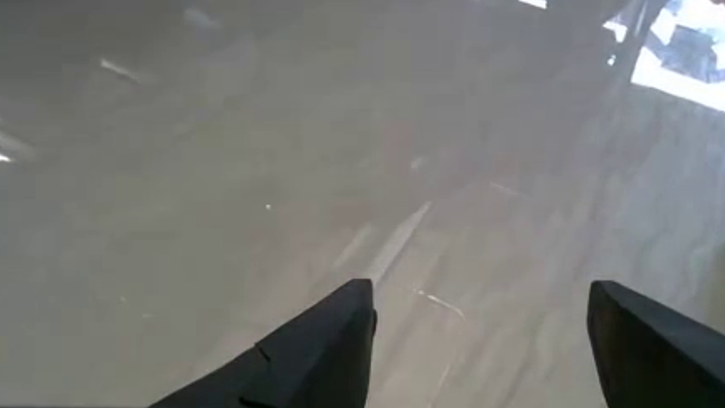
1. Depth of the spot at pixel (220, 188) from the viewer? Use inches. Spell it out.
Seven inches
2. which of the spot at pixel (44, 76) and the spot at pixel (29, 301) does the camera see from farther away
The spot at pixel (44, 76)
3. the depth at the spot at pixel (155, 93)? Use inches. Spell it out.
Nine inches
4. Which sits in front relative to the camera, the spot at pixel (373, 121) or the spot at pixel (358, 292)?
The spot at pixel (358, 292)
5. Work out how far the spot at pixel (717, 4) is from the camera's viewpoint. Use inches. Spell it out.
Thirteen inches
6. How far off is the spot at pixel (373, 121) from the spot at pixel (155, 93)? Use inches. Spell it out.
Three inches
